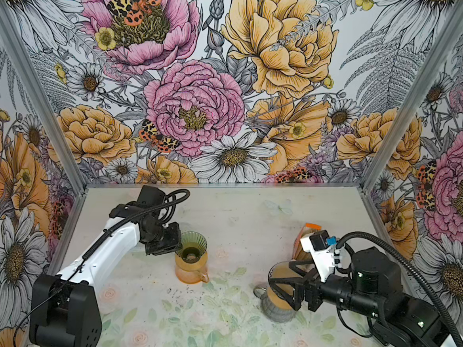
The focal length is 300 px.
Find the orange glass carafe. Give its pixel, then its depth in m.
(190, 277), 0.960 m
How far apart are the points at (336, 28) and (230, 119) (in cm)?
40.2
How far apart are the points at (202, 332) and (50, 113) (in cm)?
86.5
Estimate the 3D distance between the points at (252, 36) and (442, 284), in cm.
90.7
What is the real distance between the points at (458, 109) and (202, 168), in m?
0.826
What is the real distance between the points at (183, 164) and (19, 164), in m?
0.560
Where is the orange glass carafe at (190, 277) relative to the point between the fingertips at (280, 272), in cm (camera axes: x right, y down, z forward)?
-22.0, 7.3, 29.4
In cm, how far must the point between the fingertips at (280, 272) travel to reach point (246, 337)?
29.5
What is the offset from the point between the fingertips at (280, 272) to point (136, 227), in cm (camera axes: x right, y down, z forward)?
-30.4, -10.3, -6.0
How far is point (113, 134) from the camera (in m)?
1.103
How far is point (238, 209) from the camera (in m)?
1.178
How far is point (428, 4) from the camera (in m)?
0.804
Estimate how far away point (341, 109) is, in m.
1.037
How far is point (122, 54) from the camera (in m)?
0.897
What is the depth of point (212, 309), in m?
0.908
